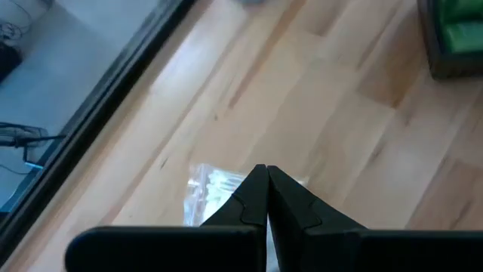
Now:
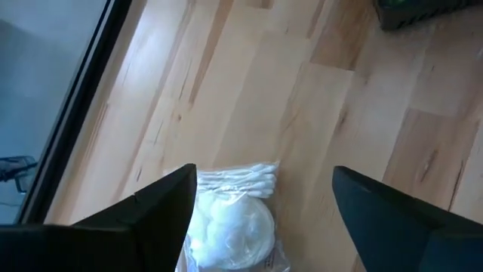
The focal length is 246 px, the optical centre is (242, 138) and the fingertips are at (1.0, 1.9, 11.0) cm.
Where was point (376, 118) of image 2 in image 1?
[412, 159]
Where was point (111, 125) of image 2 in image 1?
[148, 111]
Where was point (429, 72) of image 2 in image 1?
[474, 125]
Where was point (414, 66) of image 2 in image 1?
[457, 117]
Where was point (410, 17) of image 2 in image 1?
[462, 69]
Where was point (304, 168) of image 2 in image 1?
[331, 190]
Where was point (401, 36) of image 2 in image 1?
[449, 86]
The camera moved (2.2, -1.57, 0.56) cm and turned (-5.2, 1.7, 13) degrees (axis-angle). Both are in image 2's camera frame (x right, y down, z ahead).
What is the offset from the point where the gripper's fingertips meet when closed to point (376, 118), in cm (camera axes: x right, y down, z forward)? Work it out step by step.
Same point in image 1: (412, 159)
Lens distortion: small
Without the rotation = (412, 159) rotated by (5.2, -1.7, -13) degrees = (400, 99)
Parallax in x = 400 - 376 = 24 px
Pixels from centre = 400 - 242 = 158 px
Depth = (focal length × move right - pixels from centre × move ahead) / parallax = (246 × 2.2 - 158 × 0.56) / 24 = (541.2 - 88.48) / 24 = 452.72 / 24 = 18.9 cm
Right of the camera ≈ 10.5 cm
Down from the camera ≈ -1.5 cm
From the fingertips = (right, down, depth) - fingertips = (10.5, -1.5, 18.9) - (1.0, 1.9, 11.0) = (9.5, -3.4, 7.9) cm
Would closing now pinch that exact spot? no
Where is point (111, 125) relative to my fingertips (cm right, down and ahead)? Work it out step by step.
Same point in image 1: (148, 111)
Lens distortion: small, but there's too little parallax to triangulate reliably
Depth by eye ≈ 27.8 cm
Right of the camera ≈ -15.0 cm
Down from the camera ≈ -1.4 cm
From the fingertips = (right, down, depth) - fingertips = (-15.0, -1.4, 27.8) - (1.0, 1.9, 11.0) = (-16.0, -3.3, 16.8) cm
Would closing now pinch that exact spot? no
